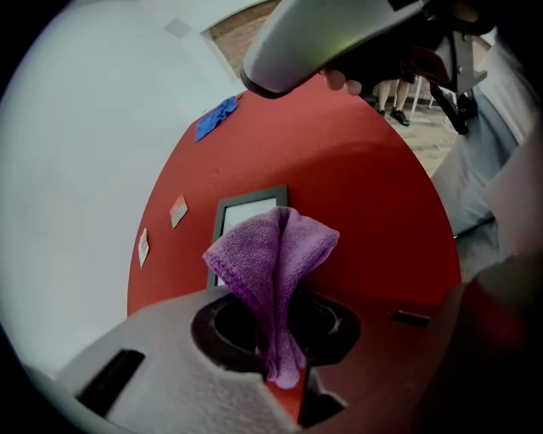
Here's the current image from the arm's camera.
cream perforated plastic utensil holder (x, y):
no cream perforated plastic utensil holder in this image
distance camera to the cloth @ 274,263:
7 centimetres
